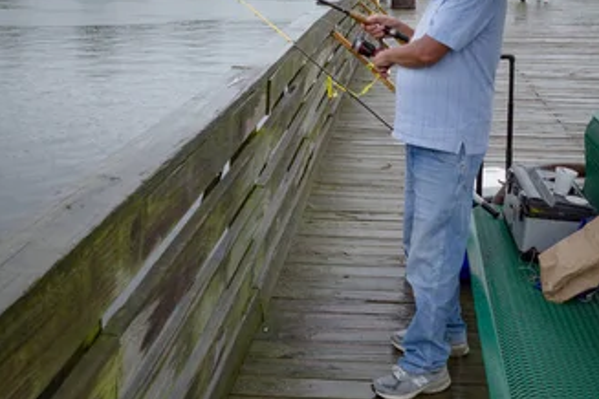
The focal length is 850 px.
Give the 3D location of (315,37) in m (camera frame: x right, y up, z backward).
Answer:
(0.11, 1.06, -5.51)

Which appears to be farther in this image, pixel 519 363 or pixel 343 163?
pixel 343 163

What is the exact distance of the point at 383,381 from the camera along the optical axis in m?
3.14

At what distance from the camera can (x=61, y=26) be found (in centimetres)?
4122

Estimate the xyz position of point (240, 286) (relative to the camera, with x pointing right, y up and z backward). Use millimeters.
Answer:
(-224, -333, -3320)

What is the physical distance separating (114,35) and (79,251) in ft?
122

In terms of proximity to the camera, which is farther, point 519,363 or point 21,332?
point 519,363

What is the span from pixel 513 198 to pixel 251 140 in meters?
1.20

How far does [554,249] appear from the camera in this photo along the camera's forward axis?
126 inches

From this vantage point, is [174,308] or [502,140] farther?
[502,140]

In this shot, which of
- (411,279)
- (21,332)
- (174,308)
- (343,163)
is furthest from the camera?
(343,163)

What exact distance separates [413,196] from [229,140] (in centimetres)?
76

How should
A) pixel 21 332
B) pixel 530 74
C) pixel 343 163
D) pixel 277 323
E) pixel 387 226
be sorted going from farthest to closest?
pixel 530 74, pixel 343 163, pixel 387 226, pixel 277 323, pixel 21 332

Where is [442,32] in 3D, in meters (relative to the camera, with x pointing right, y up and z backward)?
(0.46, 0.54, -2.71)

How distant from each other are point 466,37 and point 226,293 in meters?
1.22

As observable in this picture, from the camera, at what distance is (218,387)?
118 inches

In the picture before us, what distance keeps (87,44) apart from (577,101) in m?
28.4

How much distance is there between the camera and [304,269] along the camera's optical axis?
4384 mm

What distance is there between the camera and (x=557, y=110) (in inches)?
331

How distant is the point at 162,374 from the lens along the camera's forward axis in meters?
2.31

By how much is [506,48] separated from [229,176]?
1076 cm

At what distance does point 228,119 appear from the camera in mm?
2808

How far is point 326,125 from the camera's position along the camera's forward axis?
7176 mm
